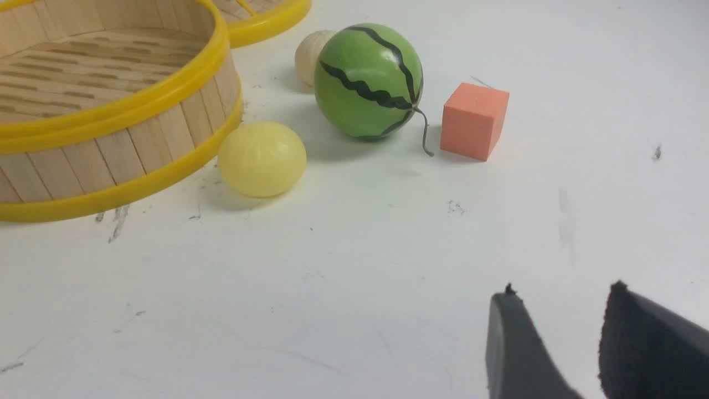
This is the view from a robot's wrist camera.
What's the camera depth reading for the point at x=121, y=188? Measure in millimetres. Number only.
334

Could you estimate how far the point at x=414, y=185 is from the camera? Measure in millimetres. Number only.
355

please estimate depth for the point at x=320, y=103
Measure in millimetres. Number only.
352

